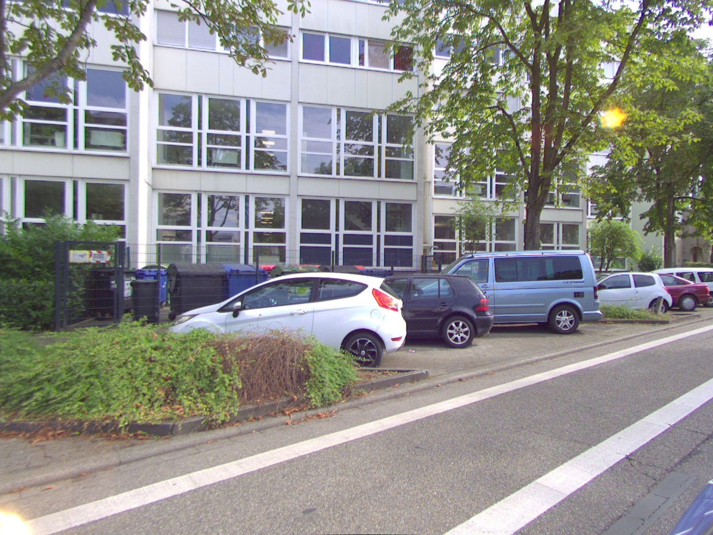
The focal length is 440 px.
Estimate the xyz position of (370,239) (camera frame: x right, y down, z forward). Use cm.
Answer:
(64, -116, 1884)

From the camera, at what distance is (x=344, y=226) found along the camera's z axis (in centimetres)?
1862

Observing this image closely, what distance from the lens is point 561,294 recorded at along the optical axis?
10385 mm

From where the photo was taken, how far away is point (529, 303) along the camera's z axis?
10.5 meters

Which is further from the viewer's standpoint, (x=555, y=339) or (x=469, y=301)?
(x=555, y=339)

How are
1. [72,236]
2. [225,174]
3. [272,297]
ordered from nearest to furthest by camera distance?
[272,297] < [72,236] < [225,174]

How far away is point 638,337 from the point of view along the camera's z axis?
949cm

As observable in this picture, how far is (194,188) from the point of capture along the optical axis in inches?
681

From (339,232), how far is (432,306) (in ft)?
33.9

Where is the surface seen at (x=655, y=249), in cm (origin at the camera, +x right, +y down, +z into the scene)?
(2526, -145, 3665)

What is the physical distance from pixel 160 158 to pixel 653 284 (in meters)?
19.1

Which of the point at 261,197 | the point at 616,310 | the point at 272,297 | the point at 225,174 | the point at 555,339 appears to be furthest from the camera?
the point at 261,197

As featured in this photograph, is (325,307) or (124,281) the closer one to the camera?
(325,307)

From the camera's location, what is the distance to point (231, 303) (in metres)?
6.78

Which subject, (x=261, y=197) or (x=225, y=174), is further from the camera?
(x=261, y=197)

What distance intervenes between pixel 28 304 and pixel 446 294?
8765 mm

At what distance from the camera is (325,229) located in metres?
18.4

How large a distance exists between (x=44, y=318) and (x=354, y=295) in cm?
699

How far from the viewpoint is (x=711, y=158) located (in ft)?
66.2

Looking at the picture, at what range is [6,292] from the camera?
8.91 m

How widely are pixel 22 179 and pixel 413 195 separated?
46.2 ft

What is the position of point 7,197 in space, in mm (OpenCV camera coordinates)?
(-13434, -2612, 17412)

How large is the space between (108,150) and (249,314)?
11.7 m
